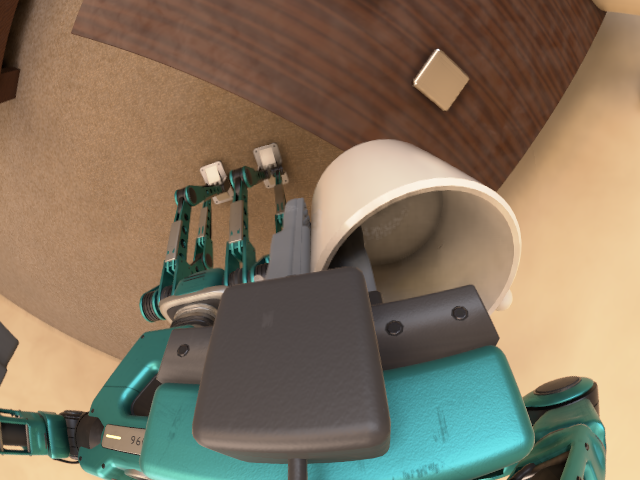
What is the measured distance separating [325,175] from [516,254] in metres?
0.097

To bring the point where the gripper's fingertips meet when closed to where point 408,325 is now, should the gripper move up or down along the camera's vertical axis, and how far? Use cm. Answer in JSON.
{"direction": "down", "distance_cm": 3.5}

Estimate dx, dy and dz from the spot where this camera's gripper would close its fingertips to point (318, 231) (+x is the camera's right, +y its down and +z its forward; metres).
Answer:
(0.000, 0.011, -0.053)

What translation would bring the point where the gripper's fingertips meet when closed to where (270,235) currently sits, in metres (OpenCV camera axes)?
(-0.268, -0.011, 1.349)

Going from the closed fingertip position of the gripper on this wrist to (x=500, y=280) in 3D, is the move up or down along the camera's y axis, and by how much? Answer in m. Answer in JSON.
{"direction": "down", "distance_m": 0.032}

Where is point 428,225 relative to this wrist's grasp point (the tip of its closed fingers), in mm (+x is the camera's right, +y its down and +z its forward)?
(68, 5, 8)

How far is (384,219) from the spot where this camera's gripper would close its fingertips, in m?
0.039

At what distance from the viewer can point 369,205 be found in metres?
0.081

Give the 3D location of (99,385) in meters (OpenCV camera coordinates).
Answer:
(-2.061, 1.360, 1.797)

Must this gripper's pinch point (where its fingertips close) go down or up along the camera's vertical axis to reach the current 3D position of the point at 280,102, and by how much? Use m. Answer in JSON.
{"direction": "up", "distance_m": 0.188}

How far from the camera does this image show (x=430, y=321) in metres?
0.065

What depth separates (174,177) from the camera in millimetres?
1248

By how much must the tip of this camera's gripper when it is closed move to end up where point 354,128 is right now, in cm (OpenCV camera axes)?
(5.4, -15.9, 25.2)

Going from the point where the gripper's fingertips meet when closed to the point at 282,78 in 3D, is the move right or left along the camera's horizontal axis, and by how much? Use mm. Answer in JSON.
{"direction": "left", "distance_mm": 54}

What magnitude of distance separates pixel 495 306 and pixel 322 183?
10.2cm

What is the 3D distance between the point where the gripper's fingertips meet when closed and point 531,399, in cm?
25.9

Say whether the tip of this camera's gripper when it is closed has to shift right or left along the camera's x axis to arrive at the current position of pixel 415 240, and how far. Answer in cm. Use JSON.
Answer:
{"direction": "right", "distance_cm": 6.1}

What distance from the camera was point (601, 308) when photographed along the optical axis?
379mm

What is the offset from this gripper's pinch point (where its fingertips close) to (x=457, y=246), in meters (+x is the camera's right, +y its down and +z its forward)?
(0.076, 0.017, -0.015)

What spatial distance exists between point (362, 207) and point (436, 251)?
3.89 inches
